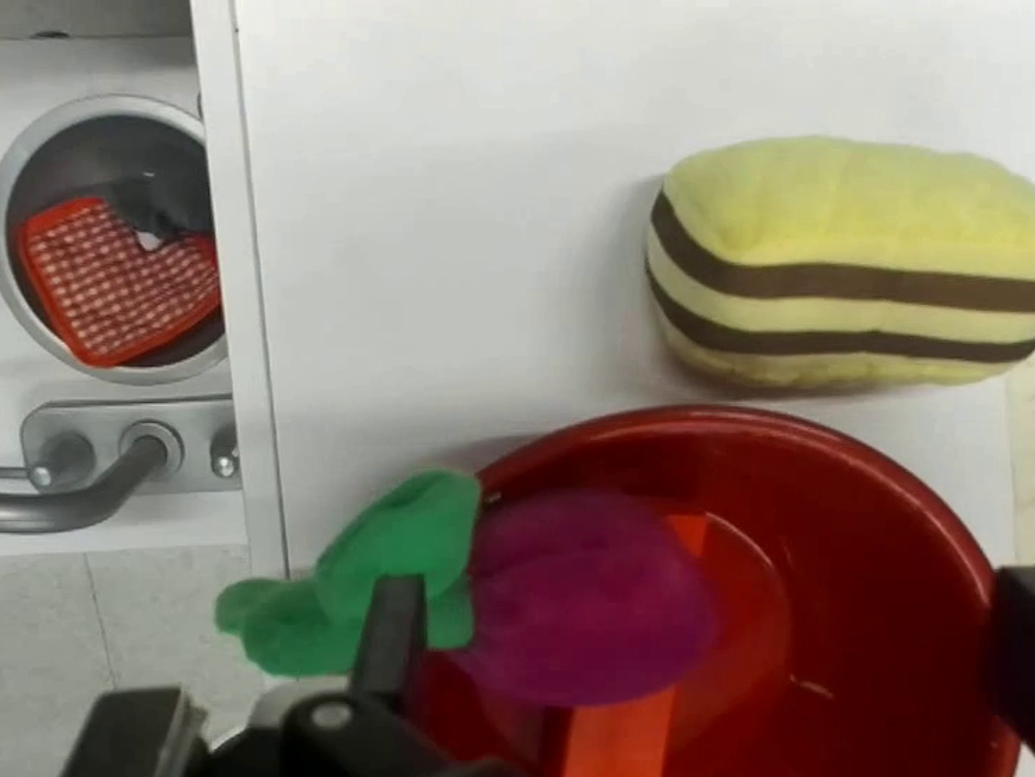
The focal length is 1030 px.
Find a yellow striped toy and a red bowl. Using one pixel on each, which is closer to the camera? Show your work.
Yellow striped toy: at (858, 257), depth ≈ 20.4 cm
Red bowl: at (862, 602), depth ≈ 25.1 cm
Compare the depths: 20.4 < 25.1
Answer: yellow striped toy
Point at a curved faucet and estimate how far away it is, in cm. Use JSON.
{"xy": [20, 513], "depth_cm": 48.0}
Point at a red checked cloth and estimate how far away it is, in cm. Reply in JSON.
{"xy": [111, 283], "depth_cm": 61.0}
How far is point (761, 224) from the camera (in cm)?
20.1
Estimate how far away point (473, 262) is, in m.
0.246
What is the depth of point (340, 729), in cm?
11.3
